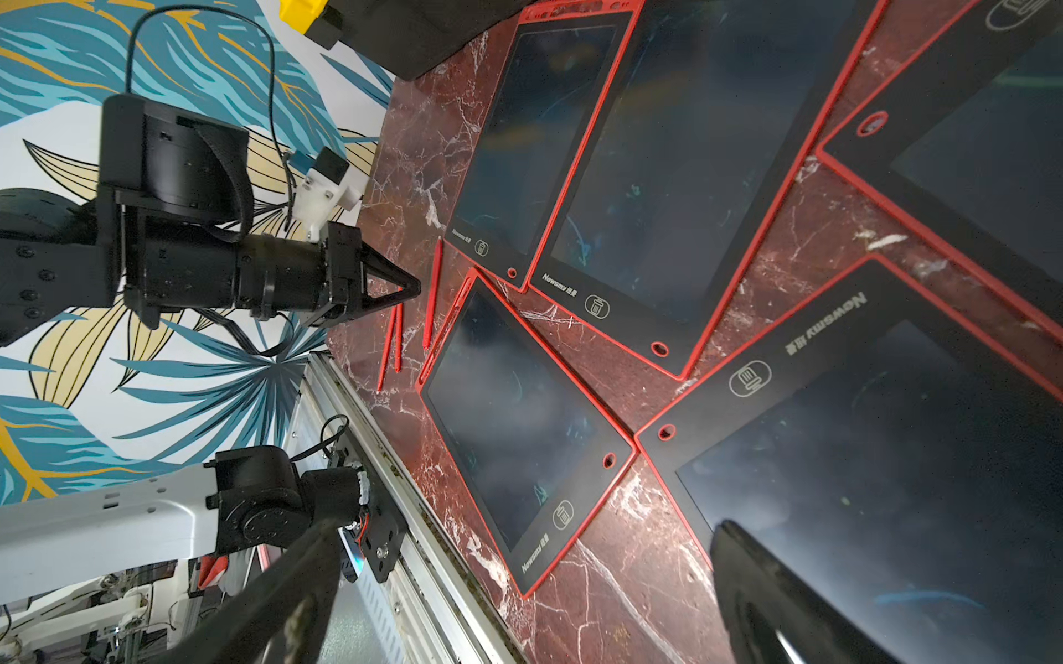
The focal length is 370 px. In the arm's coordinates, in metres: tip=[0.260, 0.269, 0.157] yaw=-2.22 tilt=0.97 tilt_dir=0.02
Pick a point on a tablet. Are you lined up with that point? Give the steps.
Tablet: at (540, 450)
Where the gripper would land if lowered vertically: (706, 482)
Error right in the image ≈ -0.116 m
Error up in the image ≈ 0.010 m
Image right, in the arm's axes = (cos(yaw), sin(yaw)) = (cos(-2.22), sin(-2.22)) = (-0.605, -0.797)
Image up, in the arm's axes = (-sin(yaw), cos(yaw)) = (0.797, -0.605)
Move = error right × image right + error up × image up = -0.116 × (-0.605, -0.797) + 0.010 × (0.797, -0.605) = (0.078, 0.086) m
Goal = tip + move = (0.260, 0.269) + (0.078, 0.086) = (0.338, 0.355) m
Distance to move = √(0.078² + 0.086²) = 0.116 m
Lined up (within 0.02 m)? 0.116 ≥ 0.02, so no
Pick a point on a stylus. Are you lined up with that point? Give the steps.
Stylus: at (437, 261)
Where the gripper would land if lowered vertically: (706, 482)
Error right in the image ≈ -0.259 m
Error up in the image ≈ 0.190 m
Image right, in the arm's axes = (cos(yaw), sin(yaw)) = (cos(-2.22), sin(-2.22)) = (-0.605, -0.797)
Image up, in the arm's axes = (-sin(yaw), cos(yaw)) = (0.797, -0.605)
Move = error right × image right + error up × image up = -0.259 × (-0.605, -0.797) + 0.190 × (0.797, -0.605) = (0.308, 0.091) m
Goal = tip + move = (0.260, 0.269) + (0.308, 0.091) = (0.568, 0.360) m
Distance to move = √(0.308² + 0.091²) = 0.321 m
Lined up (within 0.02 m)? 0.321 ≥ 0.02, so no
